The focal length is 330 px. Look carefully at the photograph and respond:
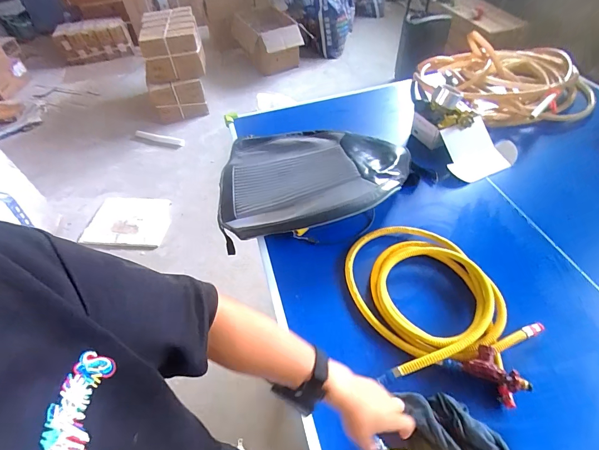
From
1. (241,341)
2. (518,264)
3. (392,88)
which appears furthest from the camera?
(392,88)

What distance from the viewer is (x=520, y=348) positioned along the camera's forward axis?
73.0cm

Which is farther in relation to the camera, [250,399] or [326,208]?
[250,399]

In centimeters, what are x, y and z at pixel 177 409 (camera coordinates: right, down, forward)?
(-11.8, 17.9, 31.5)

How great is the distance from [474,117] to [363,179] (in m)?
0.528

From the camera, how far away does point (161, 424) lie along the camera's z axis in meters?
0.275

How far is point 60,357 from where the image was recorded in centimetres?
20.2

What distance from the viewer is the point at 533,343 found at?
2.433ft

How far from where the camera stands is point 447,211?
3.287 feet

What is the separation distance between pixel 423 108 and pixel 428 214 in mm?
448

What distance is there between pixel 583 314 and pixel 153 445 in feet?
3.113

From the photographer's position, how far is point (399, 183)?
0.964 meters

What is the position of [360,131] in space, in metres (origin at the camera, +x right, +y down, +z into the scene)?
(0.275, -0.423, 1.467)

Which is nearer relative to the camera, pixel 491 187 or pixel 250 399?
pixel 491 187

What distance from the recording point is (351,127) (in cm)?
145.5

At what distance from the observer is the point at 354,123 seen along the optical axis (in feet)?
4.760

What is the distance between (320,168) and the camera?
1099 millimetres

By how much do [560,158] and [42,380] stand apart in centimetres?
156.7

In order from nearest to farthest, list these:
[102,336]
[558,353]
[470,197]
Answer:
[102,336]
[558,353]
[470,197]

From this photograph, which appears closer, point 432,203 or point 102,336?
point 102,336

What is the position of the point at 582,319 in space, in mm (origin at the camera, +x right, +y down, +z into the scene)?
(669, 225, 771)

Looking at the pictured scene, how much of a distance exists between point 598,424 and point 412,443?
0.385 meters

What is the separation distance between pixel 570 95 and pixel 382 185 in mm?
1120
